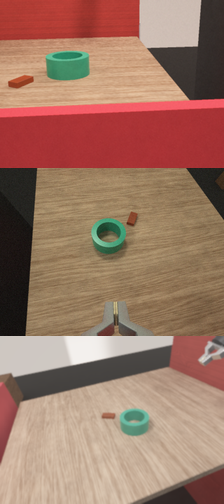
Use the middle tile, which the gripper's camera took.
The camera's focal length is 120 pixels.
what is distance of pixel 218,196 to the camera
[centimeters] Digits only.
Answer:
197.3
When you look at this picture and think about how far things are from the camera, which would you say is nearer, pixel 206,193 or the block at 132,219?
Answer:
block at 132,219
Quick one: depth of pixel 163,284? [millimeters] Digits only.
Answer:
374
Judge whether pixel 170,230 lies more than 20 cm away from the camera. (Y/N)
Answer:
Y
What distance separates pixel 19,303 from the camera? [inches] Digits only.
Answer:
27.4
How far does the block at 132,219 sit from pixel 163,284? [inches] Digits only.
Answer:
9.8
